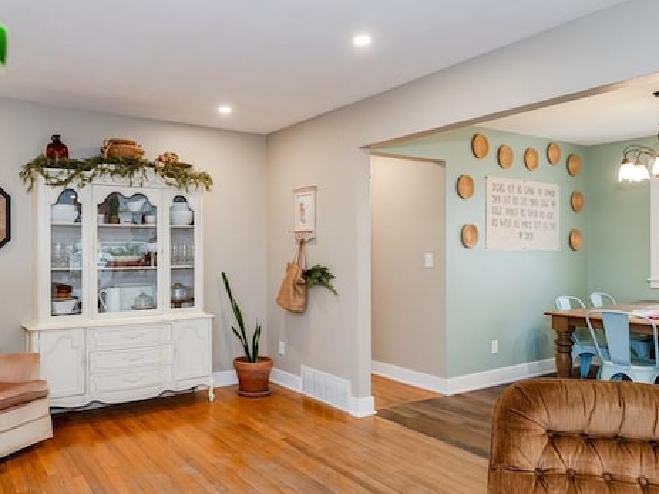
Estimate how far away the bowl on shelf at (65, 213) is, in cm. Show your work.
Endpoints: (50, 213), (80, 213)
Physical size ≈ 22.5 cm
Size in the image = 80 - 50 = 30 px
Focal length ≈ 540 px
Distance = focal length × physical size / size in the image = 540 × 22.5 / 30 = 405.0 cm
